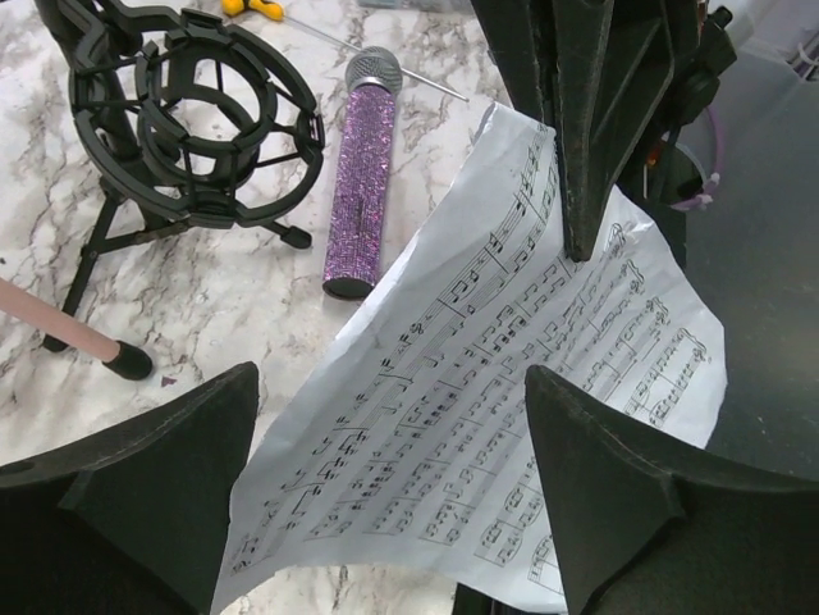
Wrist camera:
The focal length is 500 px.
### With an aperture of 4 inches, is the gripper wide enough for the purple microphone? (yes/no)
yes

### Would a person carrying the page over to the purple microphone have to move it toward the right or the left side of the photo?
left

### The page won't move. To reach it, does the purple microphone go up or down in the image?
down

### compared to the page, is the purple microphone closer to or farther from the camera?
farther

